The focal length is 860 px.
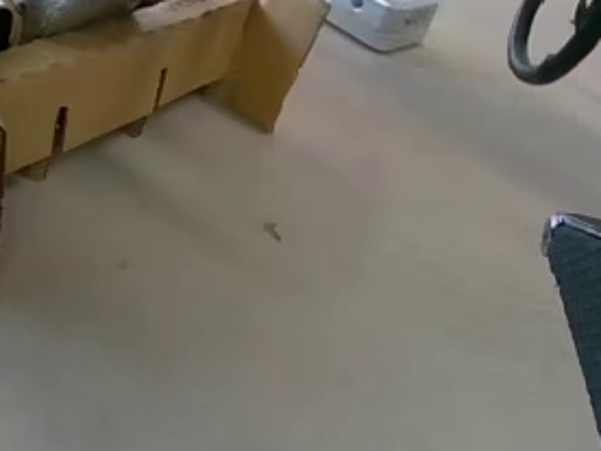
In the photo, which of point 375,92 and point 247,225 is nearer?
point 247,225

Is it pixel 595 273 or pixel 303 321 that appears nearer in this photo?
pixel 595 273

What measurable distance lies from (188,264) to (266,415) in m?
0.049

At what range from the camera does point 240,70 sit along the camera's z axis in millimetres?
298

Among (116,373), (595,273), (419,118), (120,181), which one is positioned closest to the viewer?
(595,273)

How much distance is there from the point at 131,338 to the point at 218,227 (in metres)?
0.055

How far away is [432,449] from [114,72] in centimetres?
13.1

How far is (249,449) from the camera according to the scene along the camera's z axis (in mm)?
185

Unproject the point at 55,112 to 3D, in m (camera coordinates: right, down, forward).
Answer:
(-0.067, -0.031, 0.229)

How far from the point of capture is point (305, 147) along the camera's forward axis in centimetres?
29.5

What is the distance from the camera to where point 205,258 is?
230 mm

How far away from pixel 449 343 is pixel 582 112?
0.658ft

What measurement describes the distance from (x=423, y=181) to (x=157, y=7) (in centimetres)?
10.8

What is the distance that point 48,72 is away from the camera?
218 mm

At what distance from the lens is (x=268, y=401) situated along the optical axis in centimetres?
19.8

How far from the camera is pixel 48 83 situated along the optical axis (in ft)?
0.722

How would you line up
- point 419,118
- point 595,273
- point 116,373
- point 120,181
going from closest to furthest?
1. point 595,273
2. point 116,373
3. point 120,181
4. point 419,118

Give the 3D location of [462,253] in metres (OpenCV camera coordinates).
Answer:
(0.048, 0.008, 0.275)

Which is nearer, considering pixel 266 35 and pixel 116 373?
pixel 116 373

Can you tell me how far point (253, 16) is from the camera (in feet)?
0.952

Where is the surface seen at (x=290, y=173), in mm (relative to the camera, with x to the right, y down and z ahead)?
(-4, -17, 279)

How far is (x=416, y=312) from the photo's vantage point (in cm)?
24.3
